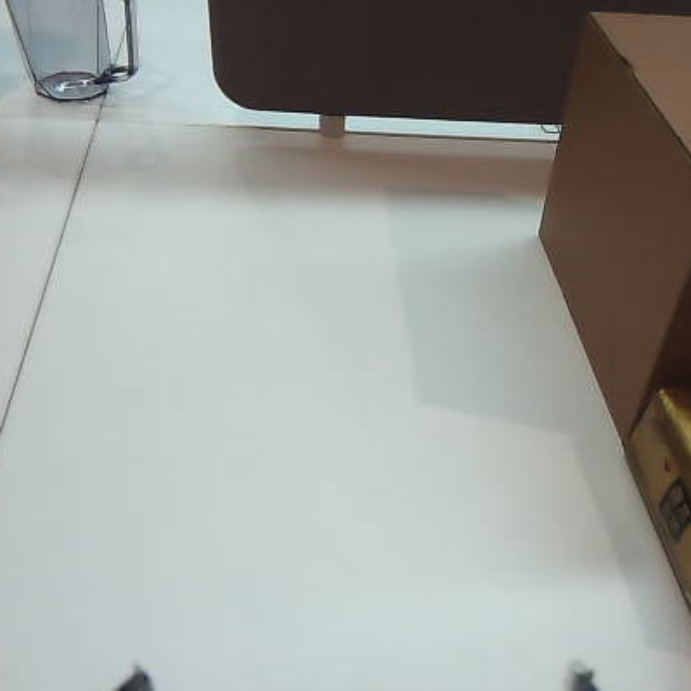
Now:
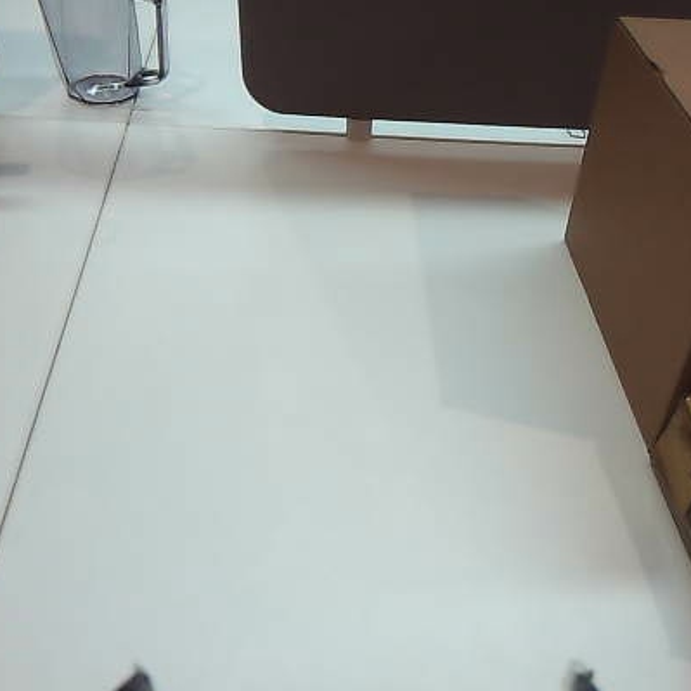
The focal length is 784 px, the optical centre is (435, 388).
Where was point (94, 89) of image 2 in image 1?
[62, 86]
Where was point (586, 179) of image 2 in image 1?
[559, 174]
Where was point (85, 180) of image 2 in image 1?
[54, 179]
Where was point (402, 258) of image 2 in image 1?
[377, 255]
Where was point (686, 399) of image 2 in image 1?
[659, 392]
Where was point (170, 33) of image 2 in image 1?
[140, 30]
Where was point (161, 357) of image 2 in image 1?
[134, 356]
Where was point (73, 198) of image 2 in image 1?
[42, 196]
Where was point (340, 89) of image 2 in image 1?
[312, 85]
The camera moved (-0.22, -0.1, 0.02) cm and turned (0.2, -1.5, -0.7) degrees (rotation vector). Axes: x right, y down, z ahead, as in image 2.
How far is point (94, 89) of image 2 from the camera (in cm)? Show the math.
Match in image 1: (62, 86)
Lens distortion: small
With the camera's turn undone = (62, 86) rotated by (-0.2, 1.5, 0.7) degrees = (91, 88)
Disparity in x = 91 - 94 = -3 px, too small to triangulate
Depth ≈ 72.6 cm
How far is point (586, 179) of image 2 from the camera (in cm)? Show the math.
Match in image 1: (559, 174)
Lens distortion: small
With the camera's turn undone = (559, 174) rotated by (-0.2, 1.5, 0.7) degrees = (583, 178)
Disparity in x = 583 - 586 = -3 px, too small to triangulate
Depth ≈ 59.1 cm
